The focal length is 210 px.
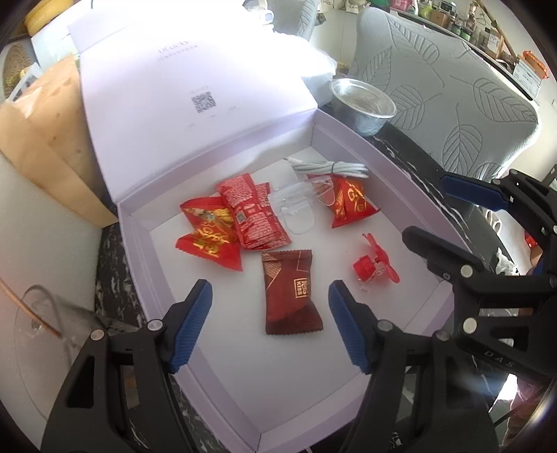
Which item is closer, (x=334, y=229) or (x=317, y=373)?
(x=317, y=373)

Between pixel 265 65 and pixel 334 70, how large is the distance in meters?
0.096

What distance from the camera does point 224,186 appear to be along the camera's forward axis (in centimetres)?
19.9

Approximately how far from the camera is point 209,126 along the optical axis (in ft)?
0.552

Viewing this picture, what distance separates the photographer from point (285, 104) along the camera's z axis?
0.621 ft

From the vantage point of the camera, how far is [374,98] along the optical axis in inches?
10.05

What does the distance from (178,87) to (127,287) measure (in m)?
0.199

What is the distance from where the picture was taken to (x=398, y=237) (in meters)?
0.185

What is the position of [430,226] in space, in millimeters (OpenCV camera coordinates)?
(139, 2, 150)

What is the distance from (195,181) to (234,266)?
0.089m

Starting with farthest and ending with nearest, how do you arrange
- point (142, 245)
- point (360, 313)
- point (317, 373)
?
1. point (142, 245)
2. point (317, 373)
3. point (360, 313)

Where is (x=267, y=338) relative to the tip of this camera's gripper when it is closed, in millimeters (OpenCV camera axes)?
(-3, 53, 18)

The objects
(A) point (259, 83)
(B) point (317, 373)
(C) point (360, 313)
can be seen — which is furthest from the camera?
(A) point (259, 83)

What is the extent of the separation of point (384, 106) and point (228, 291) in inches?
12.34

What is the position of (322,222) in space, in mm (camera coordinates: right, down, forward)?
(48, -2, 195)

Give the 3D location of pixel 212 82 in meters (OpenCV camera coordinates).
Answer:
(-0.056, -0.135, 0.166)

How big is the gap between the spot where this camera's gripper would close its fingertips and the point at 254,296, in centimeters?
4.4

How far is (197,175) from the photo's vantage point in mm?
184

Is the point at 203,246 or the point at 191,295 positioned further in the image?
the point at 203,246

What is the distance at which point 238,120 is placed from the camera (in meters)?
0.176

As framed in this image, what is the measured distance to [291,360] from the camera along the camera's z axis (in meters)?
0.140

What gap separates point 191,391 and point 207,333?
63 millimetres

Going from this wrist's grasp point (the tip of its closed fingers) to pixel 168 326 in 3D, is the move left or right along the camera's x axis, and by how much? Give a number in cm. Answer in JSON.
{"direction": "left", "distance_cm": 4.2}

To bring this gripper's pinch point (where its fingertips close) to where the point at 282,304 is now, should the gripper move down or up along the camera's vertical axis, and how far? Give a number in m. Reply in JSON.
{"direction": "down", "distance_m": 0.024}

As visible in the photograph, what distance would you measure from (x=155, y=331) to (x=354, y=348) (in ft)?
0.266

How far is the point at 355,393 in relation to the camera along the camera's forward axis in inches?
4.65
